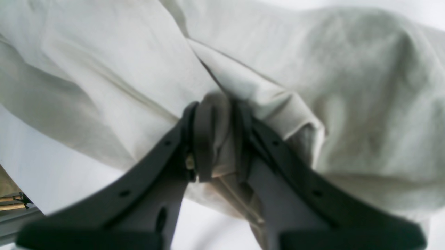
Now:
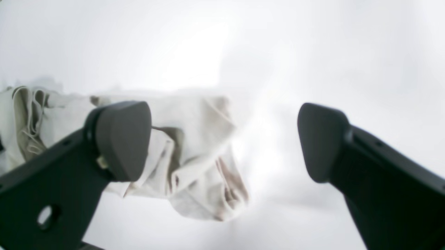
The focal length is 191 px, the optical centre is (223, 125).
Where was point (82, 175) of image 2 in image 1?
on the gripper
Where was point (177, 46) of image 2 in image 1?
out of view
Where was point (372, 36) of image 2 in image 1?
out of view
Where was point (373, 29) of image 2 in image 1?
out of view
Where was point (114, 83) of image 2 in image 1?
out of view
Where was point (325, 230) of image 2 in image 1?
out of view
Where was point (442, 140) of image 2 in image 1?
out of view
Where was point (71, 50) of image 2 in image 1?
out of view
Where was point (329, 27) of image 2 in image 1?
out of view
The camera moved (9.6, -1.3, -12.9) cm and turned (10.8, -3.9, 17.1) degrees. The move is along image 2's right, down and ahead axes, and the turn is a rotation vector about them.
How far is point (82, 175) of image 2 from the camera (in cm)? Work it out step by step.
In image 1: it moves with the camera, so can't triangulate
Estimated depth ≈ 6.0 cm
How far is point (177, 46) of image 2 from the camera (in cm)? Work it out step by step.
In image 1: out of view, so can't triangulate
Estimated depth ≈ 22.5 cm
